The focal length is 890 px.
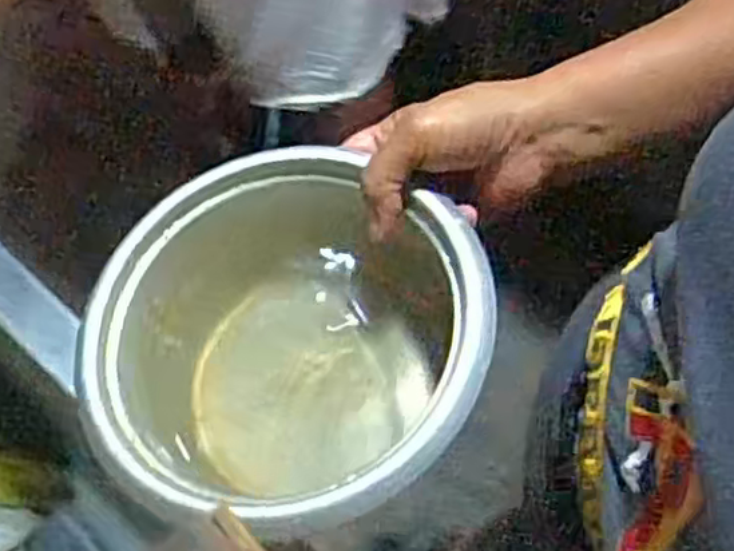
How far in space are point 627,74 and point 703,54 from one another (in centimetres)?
3.6

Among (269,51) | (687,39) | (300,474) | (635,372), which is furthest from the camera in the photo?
(269,51)

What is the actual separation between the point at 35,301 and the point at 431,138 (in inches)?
13.61

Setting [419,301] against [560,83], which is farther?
[419,301]

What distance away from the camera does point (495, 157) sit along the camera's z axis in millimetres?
428

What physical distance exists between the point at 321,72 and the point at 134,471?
629 mm

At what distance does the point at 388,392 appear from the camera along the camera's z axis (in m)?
0.483

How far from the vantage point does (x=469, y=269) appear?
16.68 inches

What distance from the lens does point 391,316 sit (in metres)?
0.486

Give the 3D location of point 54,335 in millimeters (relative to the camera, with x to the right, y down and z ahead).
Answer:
(-217, 41, 619)

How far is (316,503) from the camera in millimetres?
375

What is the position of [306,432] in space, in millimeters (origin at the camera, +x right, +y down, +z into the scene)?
(-32, 84, 472)

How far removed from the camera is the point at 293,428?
0.473 m

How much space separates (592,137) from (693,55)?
5.9 cm

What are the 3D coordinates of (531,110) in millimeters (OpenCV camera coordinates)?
(78, -79, 421)

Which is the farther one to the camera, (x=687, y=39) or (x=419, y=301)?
(x=419, y=301)

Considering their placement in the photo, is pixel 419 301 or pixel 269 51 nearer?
pixel 419 301

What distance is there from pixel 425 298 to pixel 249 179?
0.115 metres

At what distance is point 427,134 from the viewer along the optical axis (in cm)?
42.3

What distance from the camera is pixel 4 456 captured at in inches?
31.68

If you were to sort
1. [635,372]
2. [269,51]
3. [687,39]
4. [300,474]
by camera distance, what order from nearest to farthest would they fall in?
[635,372] → [687,39] → [300,474] → [269,51]

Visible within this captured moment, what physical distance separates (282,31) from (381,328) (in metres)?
0.503

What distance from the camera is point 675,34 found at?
0.417 m
